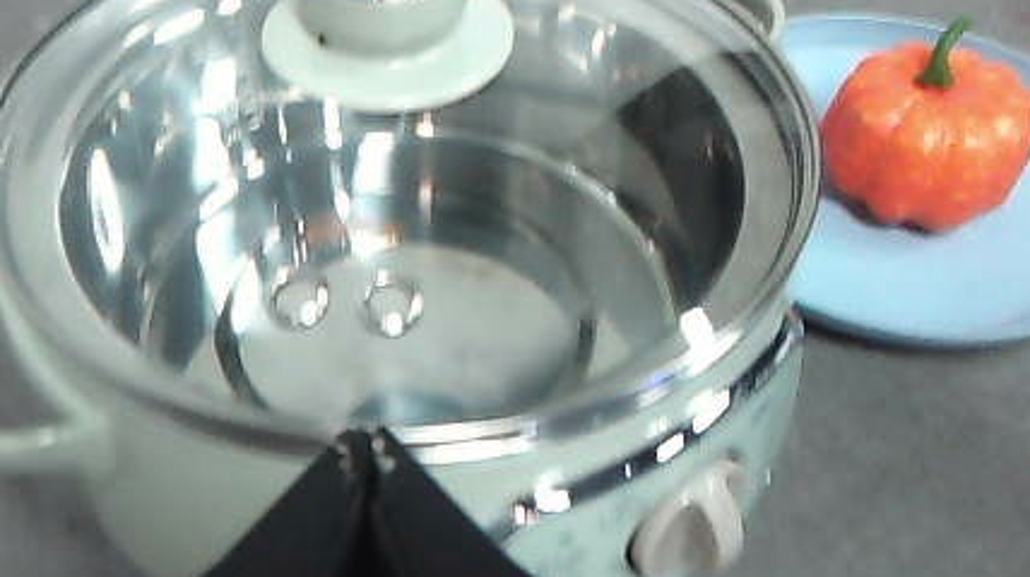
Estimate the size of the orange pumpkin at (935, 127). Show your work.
True span ≈ 7.8 cm
Edge pixels: (854, 201), (1004, 66)
Apparent span = √((1004 - 854)² + (201 - 66)²) = 202 px
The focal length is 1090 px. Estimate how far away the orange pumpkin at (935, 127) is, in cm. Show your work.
Distance from the camera = focal length · true span / apparent span = 1090 · 7.8 / 202 = 42.1 cm
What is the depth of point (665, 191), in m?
0.348
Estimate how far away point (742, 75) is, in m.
0.323
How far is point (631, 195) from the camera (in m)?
0.364
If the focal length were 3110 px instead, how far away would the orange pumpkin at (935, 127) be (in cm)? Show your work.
Distance from the camera = focal length · true span / apparent span = 3110 · 7.8 / 202 = 120.1 cm
